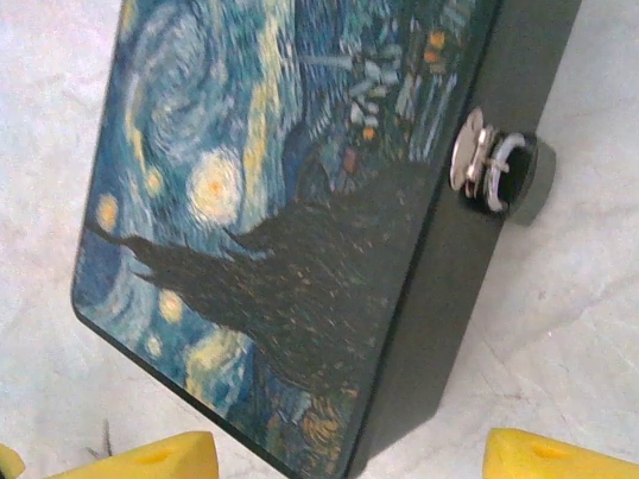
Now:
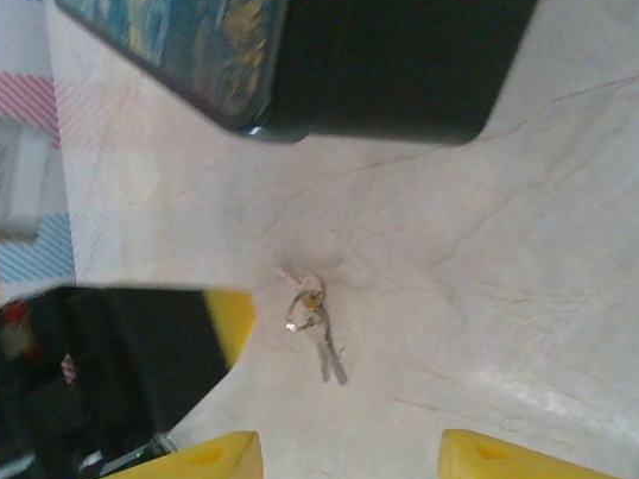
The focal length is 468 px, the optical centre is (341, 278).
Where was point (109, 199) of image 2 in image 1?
[26, 361]
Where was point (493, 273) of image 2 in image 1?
out of view
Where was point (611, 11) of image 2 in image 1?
[494, 354]
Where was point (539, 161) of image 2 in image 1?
[457, 430]
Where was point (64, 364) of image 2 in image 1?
out of view
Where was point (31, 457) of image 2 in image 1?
out of view
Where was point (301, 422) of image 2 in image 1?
out of view
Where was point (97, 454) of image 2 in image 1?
out of view
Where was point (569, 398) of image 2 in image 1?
out of view
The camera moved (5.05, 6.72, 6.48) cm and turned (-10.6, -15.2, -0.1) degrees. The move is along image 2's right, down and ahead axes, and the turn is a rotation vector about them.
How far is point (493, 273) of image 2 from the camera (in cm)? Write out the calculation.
In image 1: out of view, so can't triangulate
Depth by eye ~ 15.8 cm
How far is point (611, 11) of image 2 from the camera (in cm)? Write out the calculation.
In image 1: (494, 354)
Lens distortion: small
Without the rotation = (494, 354) rotated by (10.6, 15.2, 0.1) degrees = (645, 271)
Shift in y = 271 - 11 = 260 px
Pixels from centre = 271 - 278 = -7 px
Depth = (focal length * move down - pixels from centre * move ahead) / shift = (468 * 6.72 - (-7) * 6.48) / 260 = (3144.96 - (-45.36)) / 260 = 3190.32 / 260 = 12.3 cm
